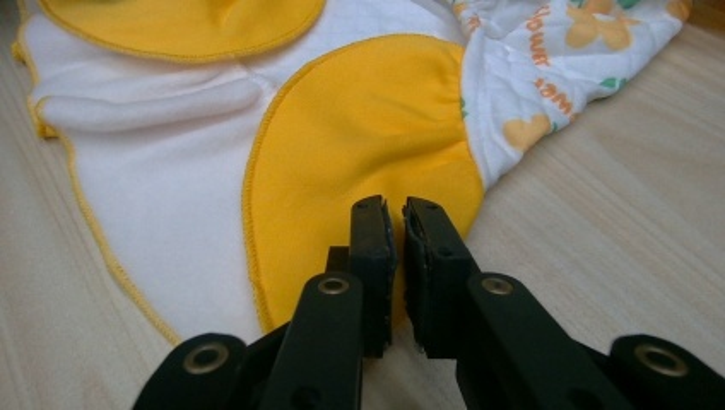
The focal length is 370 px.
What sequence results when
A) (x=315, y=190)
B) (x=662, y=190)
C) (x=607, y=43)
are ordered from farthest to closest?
(x=607, y=43), (x=662, y=190), (x=315, y=190)

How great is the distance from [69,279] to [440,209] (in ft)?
0.393

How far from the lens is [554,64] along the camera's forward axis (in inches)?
5.80

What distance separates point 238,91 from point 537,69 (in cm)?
12.0

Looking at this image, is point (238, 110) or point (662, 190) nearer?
point (662, 190)

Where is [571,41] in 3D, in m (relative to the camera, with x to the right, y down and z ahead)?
(0.085, -0.066, 0.149)

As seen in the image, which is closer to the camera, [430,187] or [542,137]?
[430,187]

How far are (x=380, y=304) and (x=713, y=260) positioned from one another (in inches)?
4.31

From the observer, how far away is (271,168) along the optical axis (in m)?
0.103

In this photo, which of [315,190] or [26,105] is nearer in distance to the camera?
[315,190]

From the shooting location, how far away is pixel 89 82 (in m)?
0.161

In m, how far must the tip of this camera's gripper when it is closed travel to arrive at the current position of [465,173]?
0.030

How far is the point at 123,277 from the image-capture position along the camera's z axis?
0.390 feet

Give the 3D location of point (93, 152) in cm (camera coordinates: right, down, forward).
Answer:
(-10.4, -2.0, 14.3)

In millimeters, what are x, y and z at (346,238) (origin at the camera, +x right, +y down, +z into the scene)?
(-4, 9, 95)

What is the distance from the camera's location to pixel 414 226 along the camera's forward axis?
88 millimetres

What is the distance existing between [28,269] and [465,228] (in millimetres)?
144

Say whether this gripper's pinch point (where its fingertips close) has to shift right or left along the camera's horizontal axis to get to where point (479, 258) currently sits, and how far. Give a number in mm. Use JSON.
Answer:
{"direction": "right", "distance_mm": 28}

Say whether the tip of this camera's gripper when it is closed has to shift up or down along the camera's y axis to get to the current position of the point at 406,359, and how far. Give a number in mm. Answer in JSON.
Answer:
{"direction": "down", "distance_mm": 37}

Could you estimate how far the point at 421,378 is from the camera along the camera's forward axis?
0.333ft

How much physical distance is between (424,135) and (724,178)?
0.105 m

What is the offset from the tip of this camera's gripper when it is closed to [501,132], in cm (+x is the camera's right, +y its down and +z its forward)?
(4.0, -3.2, 1.7)

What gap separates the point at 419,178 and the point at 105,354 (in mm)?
105

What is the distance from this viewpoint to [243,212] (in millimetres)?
98

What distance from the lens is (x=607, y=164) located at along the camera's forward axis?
0.129m

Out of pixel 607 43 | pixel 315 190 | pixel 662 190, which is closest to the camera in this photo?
pixel 315 190

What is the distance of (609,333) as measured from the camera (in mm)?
104
